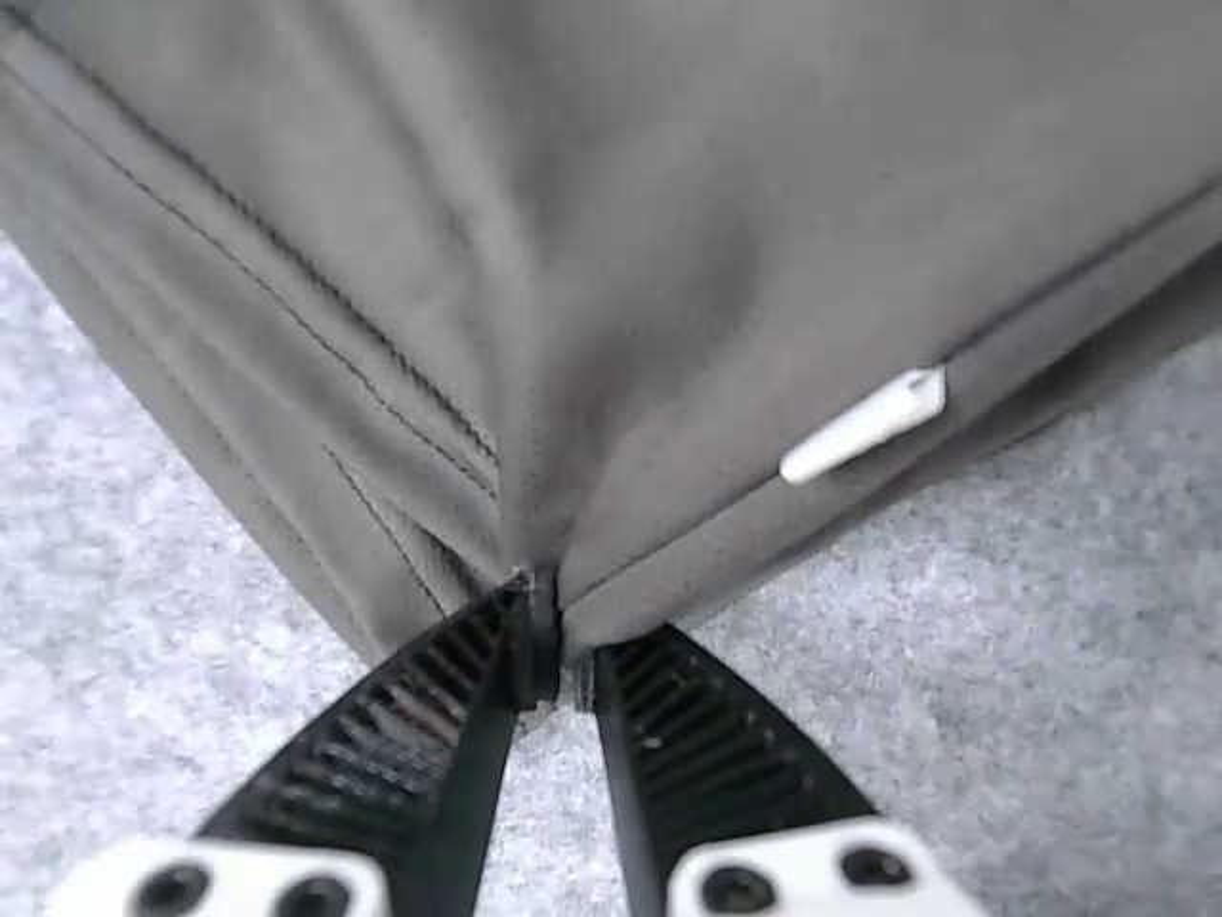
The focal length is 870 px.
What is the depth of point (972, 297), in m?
0.127
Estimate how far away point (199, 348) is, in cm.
14.6
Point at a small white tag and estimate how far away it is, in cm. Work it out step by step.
Location: (863, 426)
Opposite edges: (779, 465), (943, 383)
Apparent span = sqrt((943 - 779)^2 + (465 - 383)^2) = 183 px
True span ≈ 2.6 cm
Depth = focal length * true span / apparent span = 870 * 2.6 / 183 = 12.4 cm
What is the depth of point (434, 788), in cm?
9.6
